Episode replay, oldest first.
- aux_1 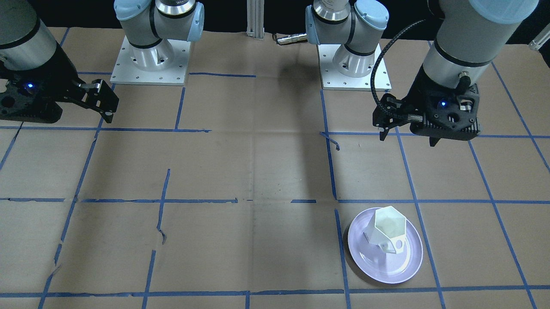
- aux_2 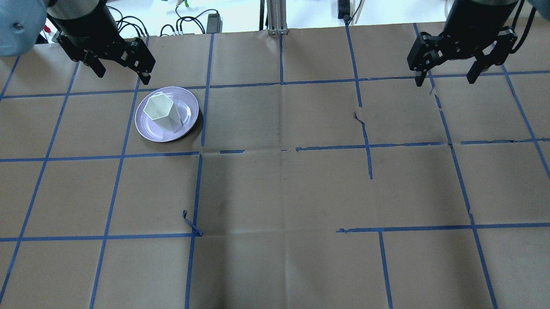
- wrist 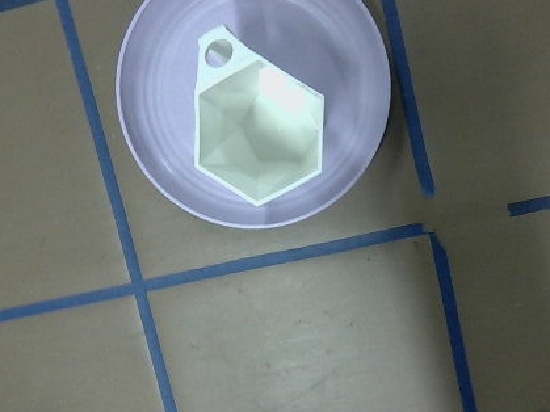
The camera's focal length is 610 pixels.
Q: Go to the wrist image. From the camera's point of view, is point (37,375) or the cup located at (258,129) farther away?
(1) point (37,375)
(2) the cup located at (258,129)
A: (1)
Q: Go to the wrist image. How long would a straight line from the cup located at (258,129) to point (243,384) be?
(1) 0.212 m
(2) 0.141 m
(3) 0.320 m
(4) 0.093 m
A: (1)
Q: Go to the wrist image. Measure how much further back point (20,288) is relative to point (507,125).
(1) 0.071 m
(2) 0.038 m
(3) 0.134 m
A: (1)
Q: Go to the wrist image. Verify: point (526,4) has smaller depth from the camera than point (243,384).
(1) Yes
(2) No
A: (1)
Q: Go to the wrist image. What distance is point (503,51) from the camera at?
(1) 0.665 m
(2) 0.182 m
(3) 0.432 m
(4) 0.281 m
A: (3)
